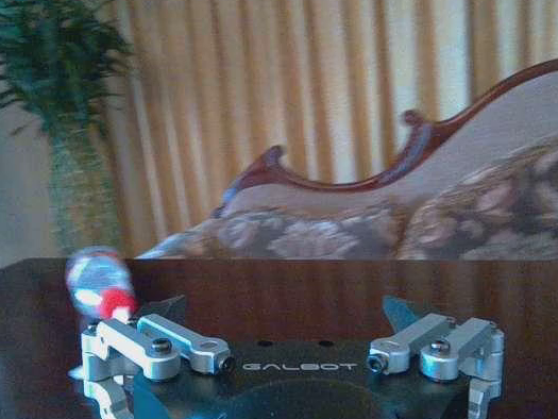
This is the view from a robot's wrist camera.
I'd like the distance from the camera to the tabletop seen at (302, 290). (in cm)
47.3 cm.
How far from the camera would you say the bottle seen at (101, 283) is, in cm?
44.1 cm.
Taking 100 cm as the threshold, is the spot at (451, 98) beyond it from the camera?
Yes.
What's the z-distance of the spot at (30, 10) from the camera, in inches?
68.6 in.
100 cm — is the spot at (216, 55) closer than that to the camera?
No.
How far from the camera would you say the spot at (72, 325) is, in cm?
45.5 cm.
